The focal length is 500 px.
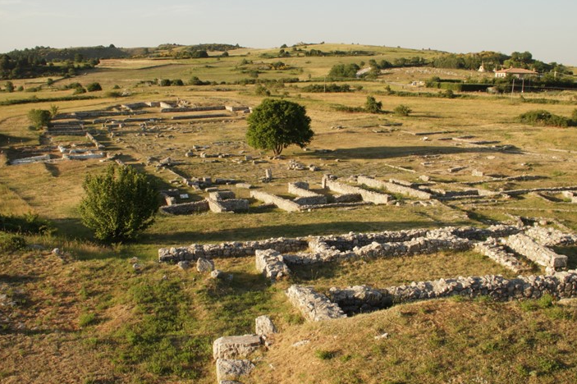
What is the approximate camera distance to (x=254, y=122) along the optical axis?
128ft

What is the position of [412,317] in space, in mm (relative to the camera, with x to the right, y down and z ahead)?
(2132, 2167, 8523)

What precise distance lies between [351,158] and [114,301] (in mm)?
28892

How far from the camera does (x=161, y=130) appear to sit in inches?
2114

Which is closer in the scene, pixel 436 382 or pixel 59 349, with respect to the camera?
pixel 436 382

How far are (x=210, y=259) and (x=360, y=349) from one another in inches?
276

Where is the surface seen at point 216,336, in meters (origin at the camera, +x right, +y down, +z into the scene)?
(-1.40, 2.81, 9.72)

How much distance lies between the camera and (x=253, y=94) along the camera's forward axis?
79515 millimetres

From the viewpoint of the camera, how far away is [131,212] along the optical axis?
17.5 m

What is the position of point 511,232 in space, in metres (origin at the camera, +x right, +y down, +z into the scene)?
(7.43, 1.35, 16.44)

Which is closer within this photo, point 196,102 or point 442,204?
point 442,204

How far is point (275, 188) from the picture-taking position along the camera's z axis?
2877 centimetres

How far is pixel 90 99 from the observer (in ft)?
252

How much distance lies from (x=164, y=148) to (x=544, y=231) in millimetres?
33366

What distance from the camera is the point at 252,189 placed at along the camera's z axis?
28774mm

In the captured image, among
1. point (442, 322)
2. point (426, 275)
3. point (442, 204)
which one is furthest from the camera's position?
point (442, 204)

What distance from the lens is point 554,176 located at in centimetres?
2965

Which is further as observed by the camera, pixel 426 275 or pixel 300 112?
pixel 300 112

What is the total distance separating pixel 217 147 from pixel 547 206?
27982 millimetres

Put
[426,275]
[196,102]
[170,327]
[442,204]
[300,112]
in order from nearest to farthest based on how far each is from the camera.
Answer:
[170,327], [426,275], [442,204], [300,112], [196,102]

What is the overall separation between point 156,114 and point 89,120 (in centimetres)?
827

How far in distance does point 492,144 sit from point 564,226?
987 inches

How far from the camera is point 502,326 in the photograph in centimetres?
824
